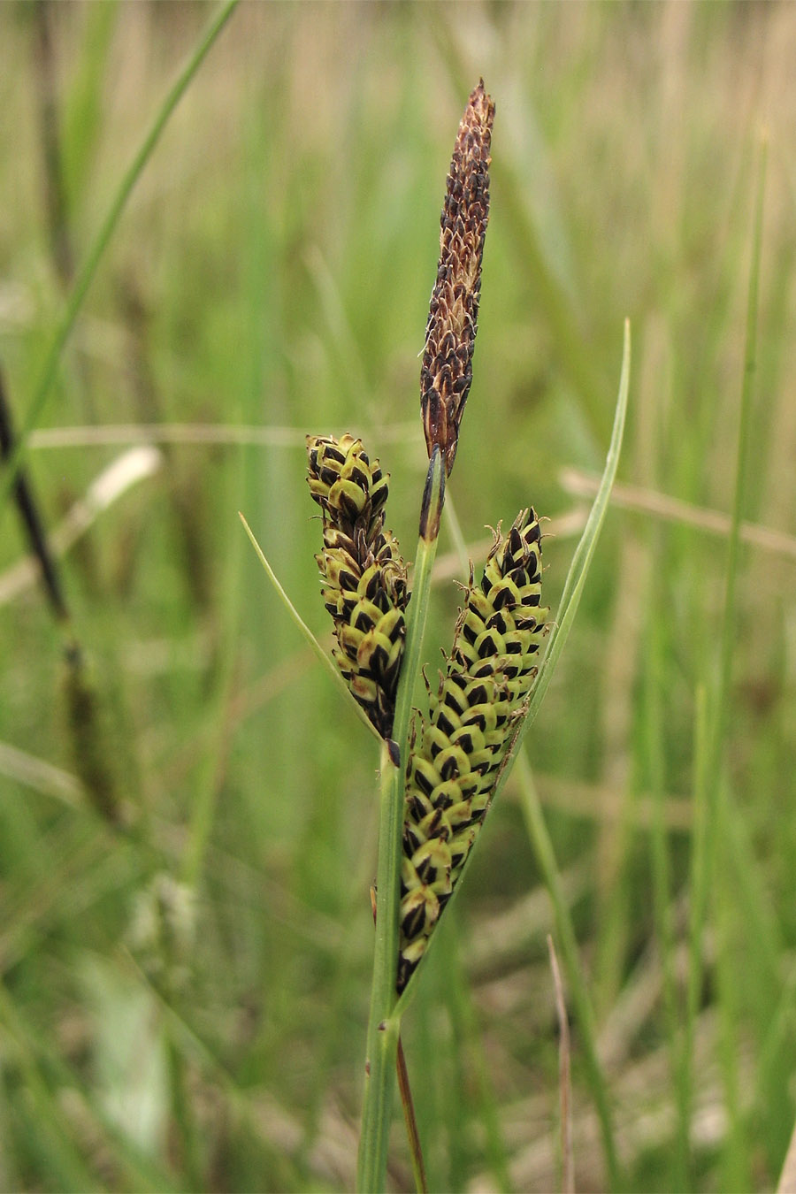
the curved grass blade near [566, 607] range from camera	0.083 meters
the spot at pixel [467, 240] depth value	0.074 meters
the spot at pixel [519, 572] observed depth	0.078 meters
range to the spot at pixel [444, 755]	0.079 meters
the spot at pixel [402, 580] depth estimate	0.080 meters
